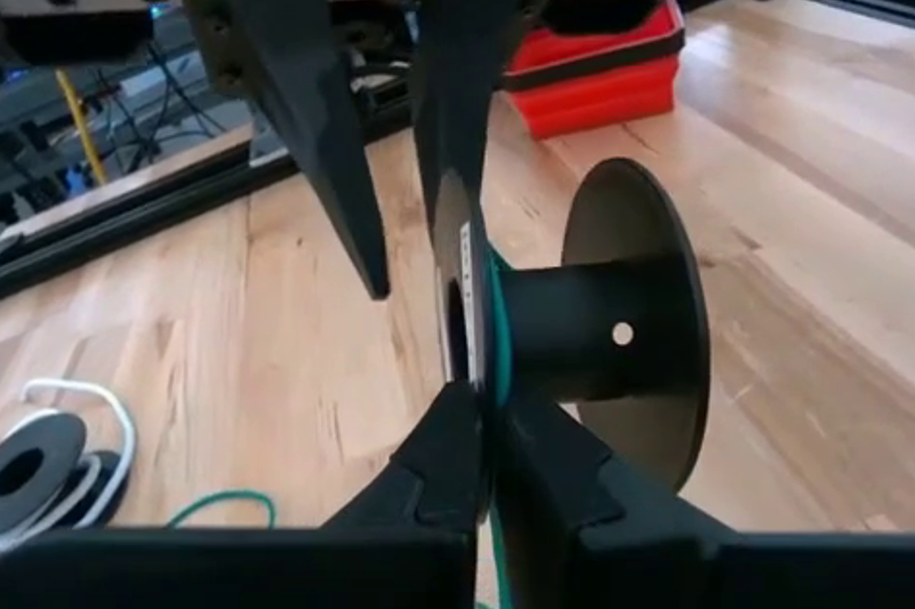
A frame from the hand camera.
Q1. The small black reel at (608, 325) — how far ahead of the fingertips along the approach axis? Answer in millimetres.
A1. 11 millimeters from the fingertips.

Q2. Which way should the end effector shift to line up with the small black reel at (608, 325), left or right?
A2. I'd say right.

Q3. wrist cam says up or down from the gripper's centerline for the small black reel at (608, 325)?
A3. Go up to aim at the small black reel at (608, 325).

